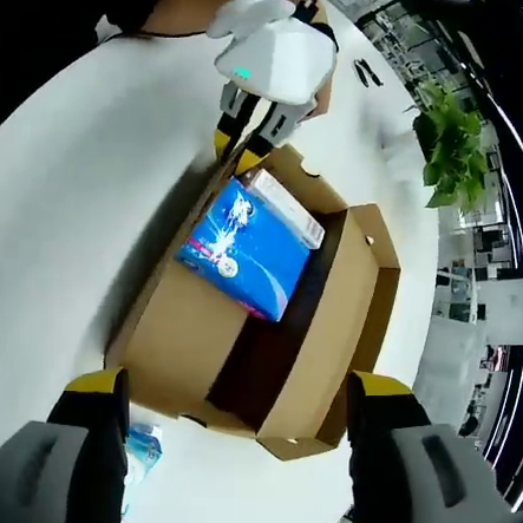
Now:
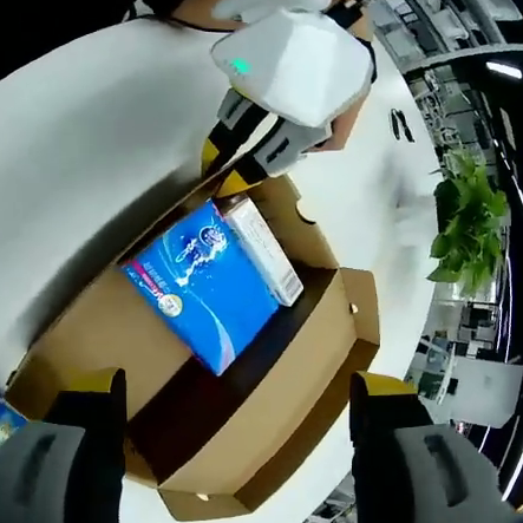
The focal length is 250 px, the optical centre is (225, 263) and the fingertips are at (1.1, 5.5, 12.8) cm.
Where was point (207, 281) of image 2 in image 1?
[251, 241]
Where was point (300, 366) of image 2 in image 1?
[340, 298]
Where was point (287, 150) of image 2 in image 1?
[285, 124]
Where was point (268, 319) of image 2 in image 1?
[304, 263]
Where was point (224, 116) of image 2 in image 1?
[227, 108]
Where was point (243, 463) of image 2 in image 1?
[315, 402]
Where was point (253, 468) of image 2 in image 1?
[323, 407]
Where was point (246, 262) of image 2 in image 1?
[274, 220]
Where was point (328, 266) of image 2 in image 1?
[339, 208]
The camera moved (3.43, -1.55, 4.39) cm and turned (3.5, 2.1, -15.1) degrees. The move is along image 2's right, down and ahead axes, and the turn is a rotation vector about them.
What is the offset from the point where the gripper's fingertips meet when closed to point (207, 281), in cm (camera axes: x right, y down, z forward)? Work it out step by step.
Match in image 1: (251, 241)
Lens distortion: small
With the camera's turn undone = (251, 241) rotated by (-3.5, -2.1, 15.1) degrees = (245, 262)
Parallax in x = 245 - 207 = 38 px
Pixels from centre = 245 - 225 = 20 px
Depth = (focal length * move right - pixels from centre * move ahead) / parallax = (250 * 3.43 - 20 * 4.39) / 38 = (857.5 - 87.8) / 38 = 769.7 / 38 = 20.3 cm
Right of the camera = (x - centre x) * depth / focal length = (207 - 225) * 20.3 / 250 = -1.5 cm
Down from the camera = (y - centre y) * depth / focal length = (281 - 263) * 20.3 / 250 = 1.5 cm
Offset = (right, down, depth) - fingertips = (-1.5, 1.5, 20.3) - (1.1, 5.5, 12.8) = (-2.6, -4.0, 7.5) cm
Between the fingers? no
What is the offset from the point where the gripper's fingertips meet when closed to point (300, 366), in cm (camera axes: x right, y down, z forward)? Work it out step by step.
Match in image 1: (340, 298)
Lens distortion: too large to triangulate
Depth: about 23.7 cm
Right of the camera: about 7.8 cm
Down from the camera: about 10.7 cm
Offset = (right, down, depth) - fingertips = (7.8, 10.7, 23.7) - (1.1, 5.5, 12.8) = (6.7, 5.2, 10.9) cm
Between the fingers? no
